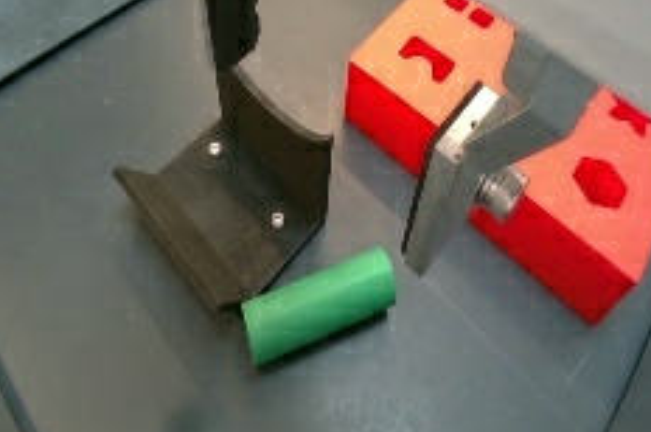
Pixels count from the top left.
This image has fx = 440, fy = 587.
Q1. If the robot picked up the fixture, which way would it have to carry it in the image to reach the board at (408, 93), down or up?
A1. Up.

Q2. Horizontal position check: is the board at (408, 93) right or left of the fixture in the image?
A2. Right.

Q3. Tell me whether the green cylinder needs to go down or up in the image to reach the board at (408, 93).
A3. Up.

